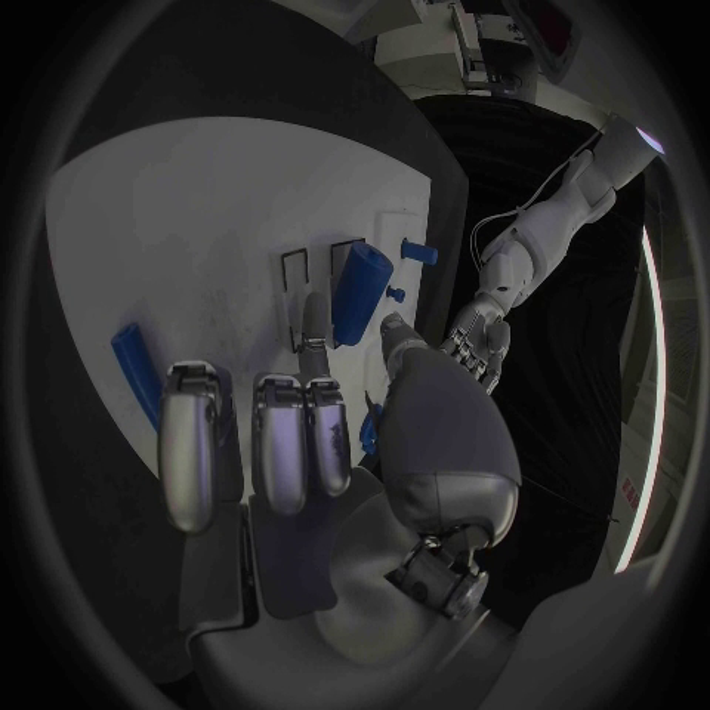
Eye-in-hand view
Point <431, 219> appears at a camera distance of 29.4 cm.
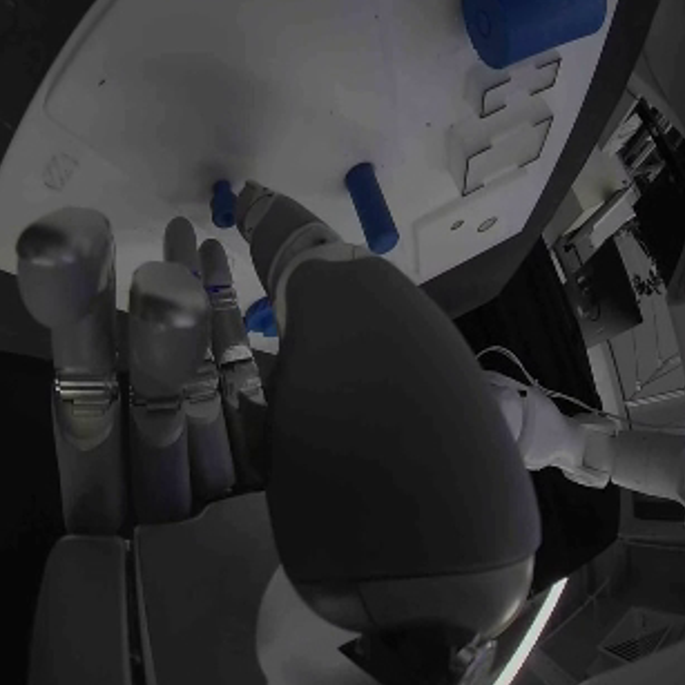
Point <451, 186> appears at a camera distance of 21.3 cm.
